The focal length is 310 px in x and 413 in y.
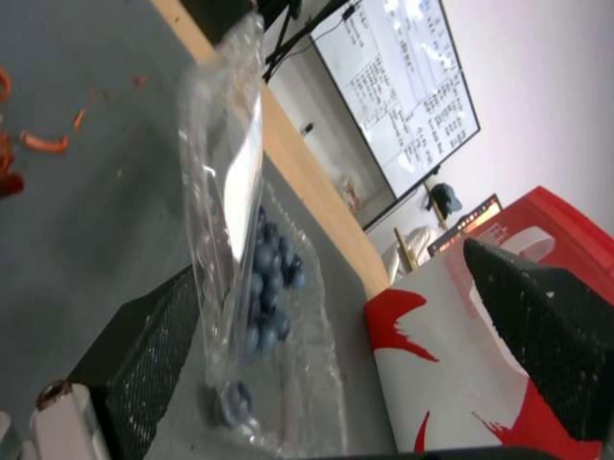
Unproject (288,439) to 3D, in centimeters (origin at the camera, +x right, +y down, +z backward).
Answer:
(-1.3, 11.0, -21.8)

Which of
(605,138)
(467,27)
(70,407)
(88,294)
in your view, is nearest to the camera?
(70,407)

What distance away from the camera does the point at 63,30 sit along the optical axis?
20.1 cm

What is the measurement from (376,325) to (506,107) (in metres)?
3.05

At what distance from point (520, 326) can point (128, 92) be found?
263mm

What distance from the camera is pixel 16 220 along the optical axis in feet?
0.42

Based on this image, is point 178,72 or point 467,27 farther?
point 467,27

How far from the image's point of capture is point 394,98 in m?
2.65

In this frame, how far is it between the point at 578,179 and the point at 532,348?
420.5 centimetres

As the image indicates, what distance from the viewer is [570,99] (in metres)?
2.81

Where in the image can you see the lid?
(221, 192)

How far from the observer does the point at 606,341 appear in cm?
6.5

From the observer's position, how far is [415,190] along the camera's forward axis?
10.425 feet

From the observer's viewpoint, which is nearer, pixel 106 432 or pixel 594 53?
pixel 106 432

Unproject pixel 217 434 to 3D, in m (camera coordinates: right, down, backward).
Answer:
(-0.050, 0.084, -0.170)

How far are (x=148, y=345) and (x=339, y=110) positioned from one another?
3.07 metres

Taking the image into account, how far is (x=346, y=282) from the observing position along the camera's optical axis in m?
0.50

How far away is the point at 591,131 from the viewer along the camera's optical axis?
2968mm
